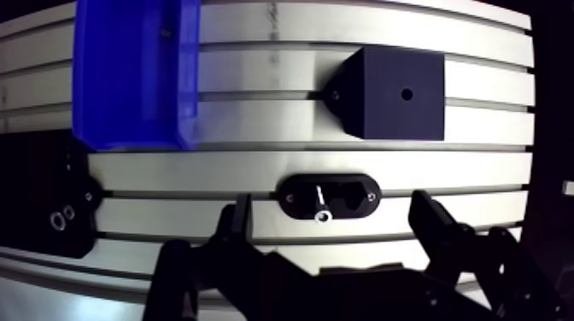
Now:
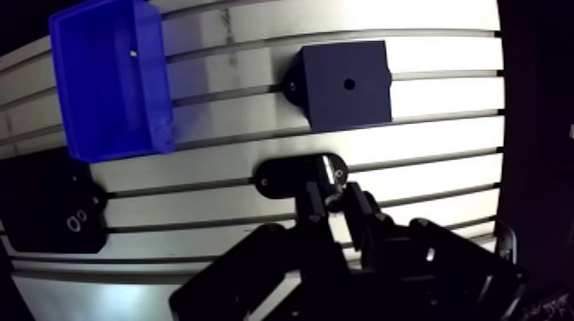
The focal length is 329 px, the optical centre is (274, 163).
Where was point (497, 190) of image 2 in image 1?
[520, 229]
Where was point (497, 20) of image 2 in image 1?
[531, 57]
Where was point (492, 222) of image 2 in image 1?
hidden
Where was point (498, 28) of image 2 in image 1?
[532, 65]
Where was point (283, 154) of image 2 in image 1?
[313, 170]
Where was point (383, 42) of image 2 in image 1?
[442, 55]
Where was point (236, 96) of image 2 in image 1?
[270, 98]
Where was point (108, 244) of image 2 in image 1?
[95, 251]
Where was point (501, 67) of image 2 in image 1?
[533, 104]
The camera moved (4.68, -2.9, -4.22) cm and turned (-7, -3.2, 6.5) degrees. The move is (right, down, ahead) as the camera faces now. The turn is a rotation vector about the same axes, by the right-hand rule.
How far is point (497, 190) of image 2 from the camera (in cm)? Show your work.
In image 1: (520, 229)
Lens distortion: too large to triangulate
Estimated depth ≈ 37.2 cm
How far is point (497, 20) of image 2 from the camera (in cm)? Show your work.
In image 1: (531, 57)
Lens distortion: too large to triangulate
Estimated depth ≈ 30.8 cm
